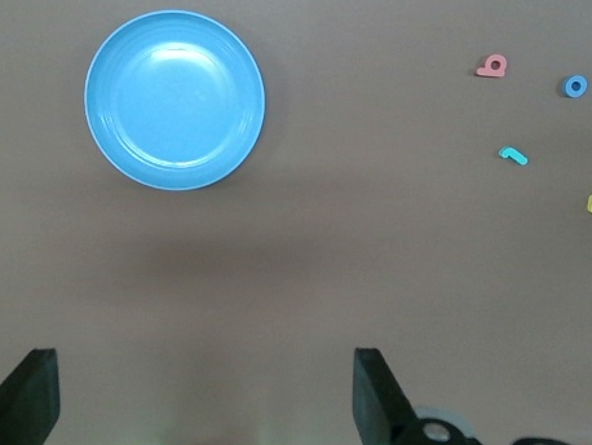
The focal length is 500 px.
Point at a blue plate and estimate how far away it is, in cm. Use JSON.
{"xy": [173, 80], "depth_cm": 56.3}
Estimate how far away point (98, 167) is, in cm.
59.0
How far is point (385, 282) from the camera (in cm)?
62.9
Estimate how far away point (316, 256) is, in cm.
61.9
